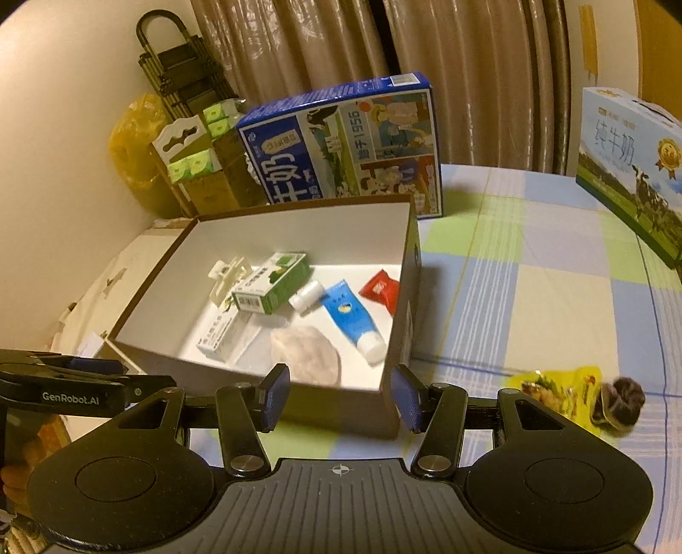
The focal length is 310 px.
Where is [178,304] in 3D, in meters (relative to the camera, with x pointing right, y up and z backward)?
(-0.243, -0.017, -0.439)

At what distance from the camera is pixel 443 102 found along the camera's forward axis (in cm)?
125.3

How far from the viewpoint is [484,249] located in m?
0.426

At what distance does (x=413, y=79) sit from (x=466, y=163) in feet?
3.997

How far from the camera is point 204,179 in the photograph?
1160 mm

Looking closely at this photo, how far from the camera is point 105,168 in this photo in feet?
3.996

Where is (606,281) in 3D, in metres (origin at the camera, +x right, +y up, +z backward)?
(0.365, 0.016, -0.324)

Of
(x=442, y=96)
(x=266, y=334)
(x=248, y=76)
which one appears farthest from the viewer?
(x=248, y=76)

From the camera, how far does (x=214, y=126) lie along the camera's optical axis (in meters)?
1.308

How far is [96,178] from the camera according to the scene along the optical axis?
1.196 meters

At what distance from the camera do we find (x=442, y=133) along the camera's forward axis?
1.387 metres

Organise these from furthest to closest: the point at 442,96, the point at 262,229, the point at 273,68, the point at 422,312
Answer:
the point at 273,68 > the point at 442,96 > the point at 262,229 > the point at 422,312

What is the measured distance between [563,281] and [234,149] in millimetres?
1228

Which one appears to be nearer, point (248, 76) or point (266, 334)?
point (266, 334)

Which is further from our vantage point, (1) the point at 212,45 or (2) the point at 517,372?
(1) the point at 212,45

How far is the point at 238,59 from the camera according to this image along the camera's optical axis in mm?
1471

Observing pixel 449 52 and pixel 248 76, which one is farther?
pixel 248 76

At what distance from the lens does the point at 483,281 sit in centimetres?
38.8

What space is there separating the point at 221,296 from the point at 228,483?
0.438 metres

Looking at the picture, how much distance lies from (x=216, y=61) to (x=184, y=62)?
23.8 centimetres

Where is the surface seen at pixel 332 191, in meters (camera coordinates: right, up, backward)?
(-0.012, 0.158, -0.478)

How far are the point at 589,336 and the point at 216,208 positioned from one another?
135.7 cm

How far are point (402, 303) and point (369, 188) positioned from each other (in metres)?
0.261
